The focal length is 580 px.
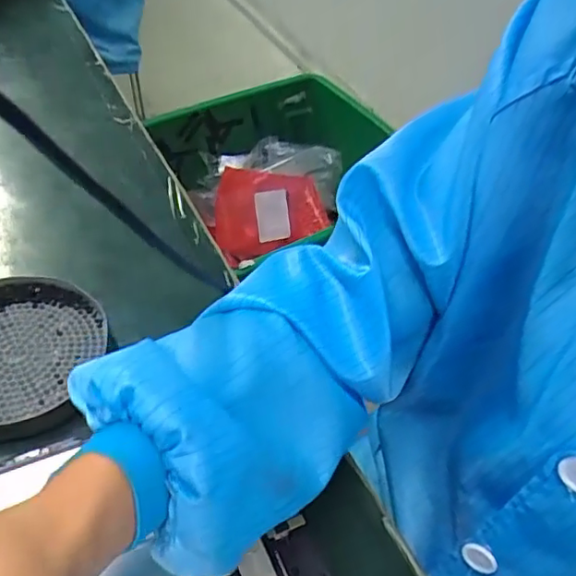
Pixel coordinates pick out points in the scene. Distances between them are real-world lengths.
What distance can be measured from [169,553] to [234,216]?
60.7 centimetres

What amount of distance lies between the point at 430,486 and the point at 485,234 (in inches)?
7.91

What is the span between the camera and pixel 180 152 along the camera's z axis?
32.16 inches

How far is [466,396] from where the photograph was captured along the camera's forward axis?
0.374m

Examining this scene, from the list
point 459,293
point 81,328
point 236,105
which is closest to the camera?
point 459,293

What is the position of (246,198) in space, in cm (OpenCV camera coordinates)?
(-5.6, -12.2, 80.1)

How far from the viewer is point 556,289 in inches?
10.84

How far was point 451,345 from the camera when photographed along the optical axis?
0.345 meters

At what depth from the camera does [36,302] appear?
39.8 cm

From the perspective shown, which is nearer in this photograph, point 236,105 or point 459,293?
point 459,293

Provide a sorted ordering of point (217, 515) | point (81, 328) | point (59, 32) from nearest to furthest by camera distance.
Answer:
point (217, 515)
point (81, 328)
point (59, 32)

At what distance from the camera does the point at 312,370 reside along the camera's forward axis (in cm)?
29.3

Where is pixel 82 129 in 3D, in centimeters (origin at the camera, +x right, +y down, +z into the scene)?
(-18.4, -14.2, 52.3)

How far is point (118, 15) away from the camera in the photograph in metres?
1.076

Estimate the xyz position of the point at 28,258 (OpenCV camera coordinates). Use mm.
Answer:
(-192, -22, 430)

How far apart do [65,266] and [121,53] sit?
0.804m

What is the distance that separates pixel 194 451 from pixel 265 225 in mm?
627

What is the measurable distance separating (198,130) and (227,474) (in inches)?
25.76

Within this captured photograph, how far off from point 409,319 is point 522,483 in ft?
0.334

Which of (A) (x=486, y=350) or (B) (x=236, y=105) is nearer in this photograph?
(A) (x=486, y=350)

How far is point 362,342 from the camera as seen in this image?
32.1 centimetres

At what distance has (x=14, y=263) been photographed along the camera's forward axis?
427 millimetres

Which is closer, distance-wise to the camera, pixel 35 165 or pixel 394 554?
pixel 394 554
